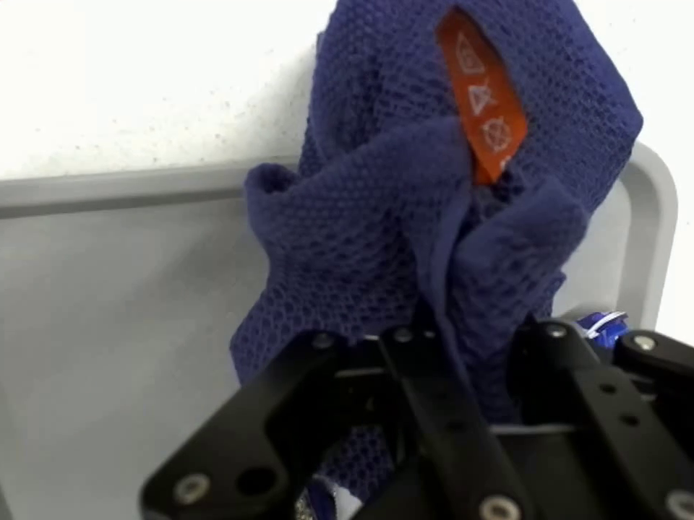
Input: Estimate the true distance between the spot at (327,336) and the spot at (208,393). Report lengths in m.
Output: ~0.202 m.
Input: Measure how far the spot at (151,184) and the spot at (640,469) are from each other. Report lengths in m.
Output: ~0.219 m.
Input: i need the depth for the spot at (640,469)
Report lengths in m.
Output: ~0.075 m.
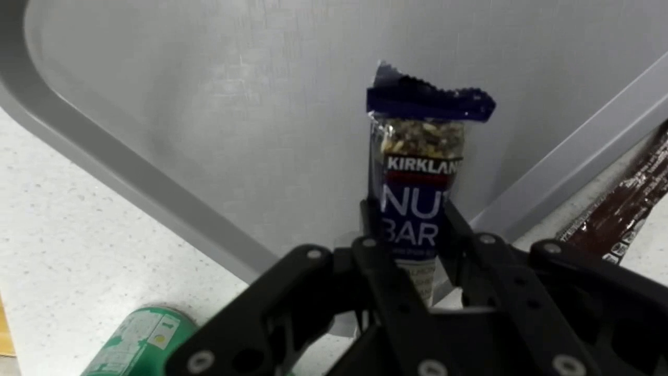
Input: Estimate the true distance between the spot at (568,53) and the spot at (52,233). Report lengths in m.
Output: ~0.333 m.
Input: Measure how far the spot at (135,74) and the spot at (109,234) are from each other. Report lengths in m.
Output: ~0.111 m.
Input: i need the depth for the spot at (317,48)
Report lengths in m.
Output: ~0.203 m.
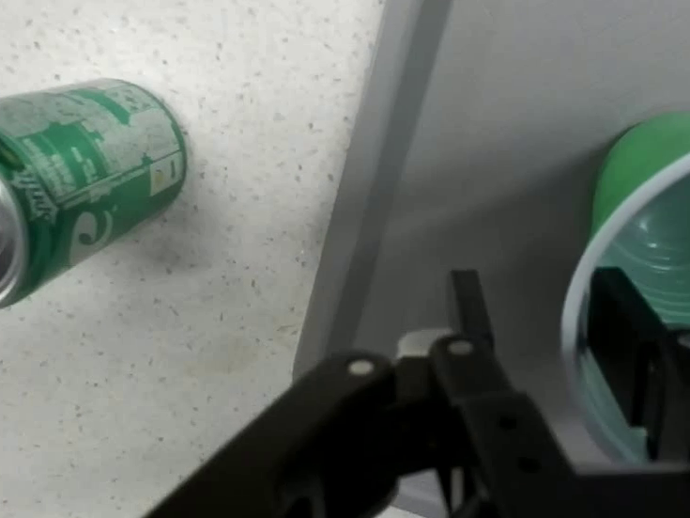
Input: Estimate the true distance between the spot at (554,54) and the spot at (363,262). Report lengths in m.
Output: ~0.106 m.
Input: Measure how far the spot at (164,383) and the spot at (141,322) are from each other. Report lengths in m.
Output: ~0.031 m.
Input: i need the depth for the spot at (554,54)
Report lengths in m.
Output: ~0.234 m.
